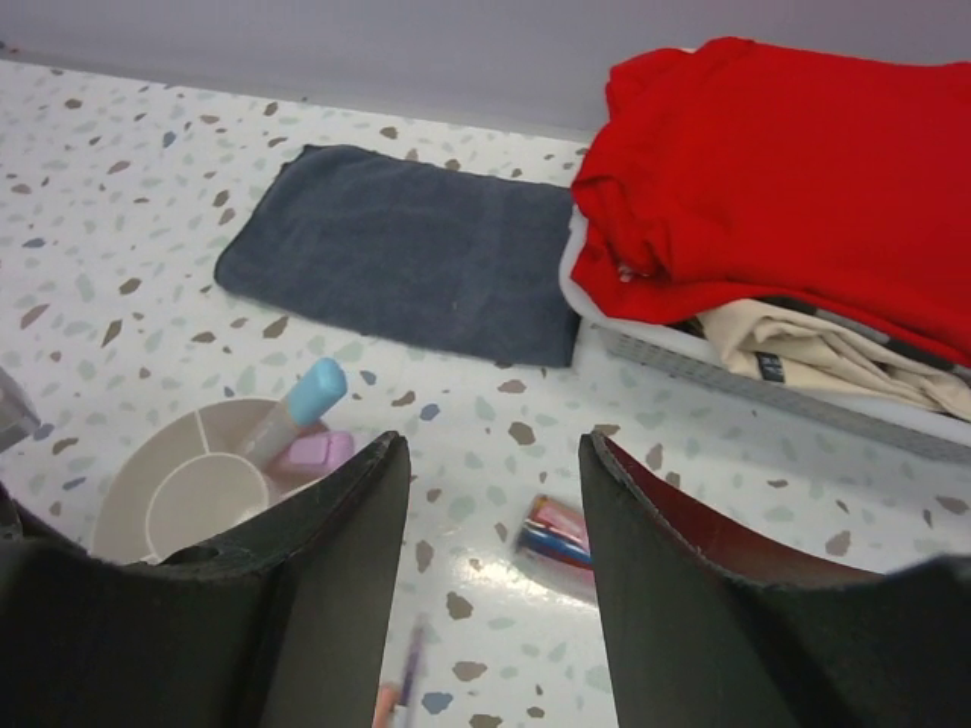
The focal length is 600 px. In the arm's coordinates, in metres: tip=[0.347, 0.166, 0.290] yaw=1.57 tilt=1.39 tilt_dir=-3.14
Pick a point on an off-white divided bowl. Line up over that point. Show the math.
Off-white divided bowl: at (204, 425)
Where the gripper would land: (511, 605)
Offset right in the image ≈ -0.179 m
Offset up in the image ≈ 0.086 m
Image right, in the arm's axes = (cos(yaw), sin(yaw)) = (cos(1.57), sin(1.57)) = (0.001, 1.000)
Image up, in the arm's axes = (-sin(yaw), cos(yaw)) = (-1.000, 0.001)
Move = offset right × image right + offset up × image up = -0.179 × (0.001, 1.000) + 0.086 × (-1.000, 0.001) = (-0.086, -0.179) m
New position = tip + move = (0.347, 0.166) + (-0.086, -0.179) = (0.261, -0.013) m
Length of the move = √((-0.086)² + (-0.179)²) = 0.199 m
Lined up before moving (within 0.02 m)? 0.199 ≥ 0.02, so no
